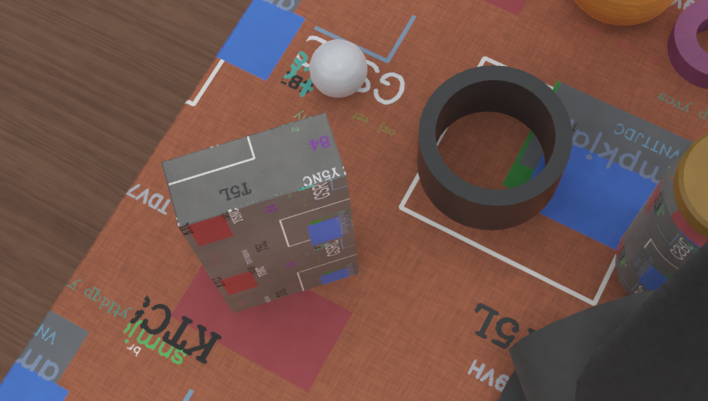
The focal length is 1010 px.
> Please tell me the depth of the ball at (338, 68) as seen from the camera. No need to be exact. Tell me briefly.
The camera is 67 centimetres from the ball at (338, 68).
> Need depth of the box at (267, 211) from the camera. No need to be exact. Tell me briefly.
The depth is 51 centimetres.
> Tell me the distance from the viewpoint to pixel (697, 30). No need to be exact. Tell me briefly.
Pixel (697, 30) sits about 71 centimetres away.
